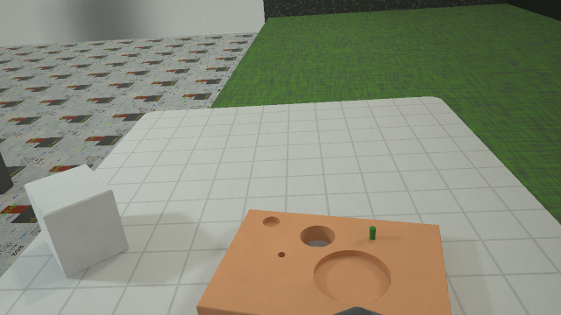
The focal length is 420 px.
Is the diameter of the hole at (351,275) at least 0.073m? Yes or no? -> No
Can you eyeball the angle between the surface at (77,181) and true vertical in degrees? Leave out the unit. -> 90
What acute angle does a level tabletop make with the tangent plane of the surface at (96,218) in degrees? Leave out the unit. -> 90
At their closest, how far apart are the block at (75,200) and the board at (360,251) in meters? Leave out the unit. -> 0.078
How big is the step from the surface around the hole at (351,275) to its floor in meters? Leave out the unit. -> 0.005
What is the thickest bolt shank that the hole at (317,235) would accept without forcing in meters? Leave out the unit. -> 0.023
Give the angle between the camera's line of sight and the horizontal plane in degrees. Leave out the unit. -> 27
